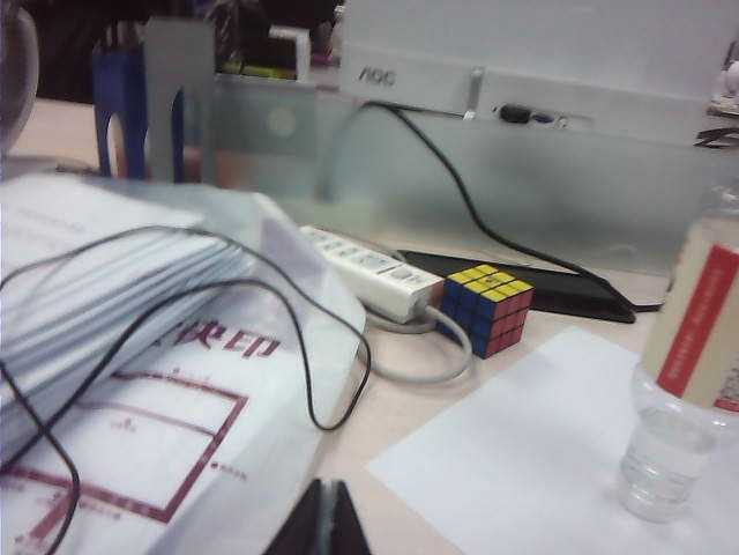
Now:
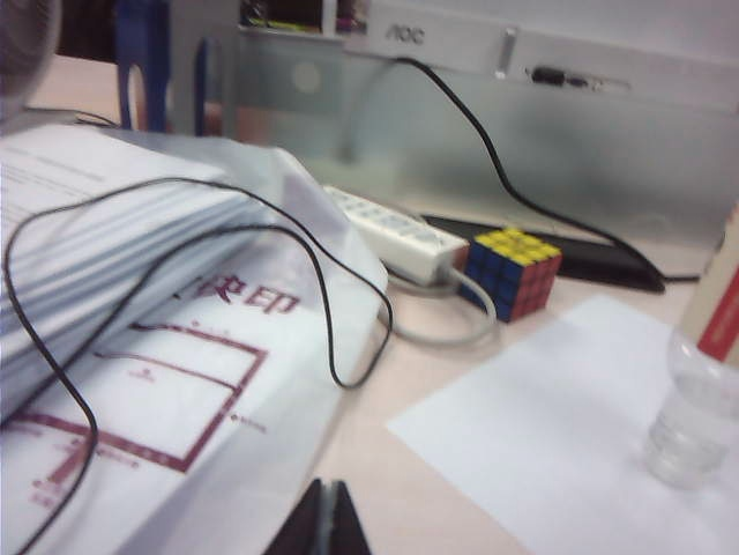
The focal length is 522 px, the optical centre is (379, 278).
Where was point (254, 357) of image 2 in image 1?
[234, 403]
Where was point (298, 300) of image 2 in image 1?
[278, 342]
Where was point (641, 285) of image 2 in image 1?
[612, 315]
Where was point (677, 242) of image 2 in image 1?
[645, 271]
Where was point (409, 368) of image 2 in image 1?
[388, 406]
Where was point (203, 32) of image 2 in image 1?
[180, 82]
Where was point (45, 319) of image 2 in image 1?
[28, 374]
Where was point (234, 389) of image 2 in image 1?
[215, 436]
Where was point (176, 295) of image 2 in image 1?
[156, 342]
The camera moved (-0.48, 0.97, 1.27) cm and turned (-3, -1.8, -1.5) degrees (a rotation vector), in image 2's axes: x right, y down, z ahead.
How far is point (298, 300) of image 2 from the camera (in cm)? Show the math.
Same point in image 1: (278, 342)
Lens distortion: small
Corrected for the turn = (278, 342) rotated by (3, 1.8, 1.5) degrees = (294, 312)
Shift in y = 312 − 300 = 12 px
Pixels from centre = 312 − 278 = 34 px
Depth = (focal length × move down − pixels from centre × move ahead) ÷ shift = (522 × 0.97 − 34 × 1.27) ÷ 12 = (506.34 − 43.18) ÷ 12 = 463.16 ÷ 12 = 38.6 cm
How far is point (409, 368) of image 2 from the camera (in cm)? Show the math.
Same point in image 1: (388, 406)
Lens distortion: small
Corrected for the turn = (388, 406) rotated by (3, 1.8, 1.5) degrees = (401, 378)
Shift in y = 378 − 368 = 10 px
Pixels from centre = 378 − 278 = 100 px
Depth = (focal length × move down − pixels from centre × move ahead) ÷ shift = (522 × 0.97 − 100 × 1.27) ÷ 10 = (506.34 − 127) ÷ 10 = 379.34 ÷ 10 = 37.9 cm
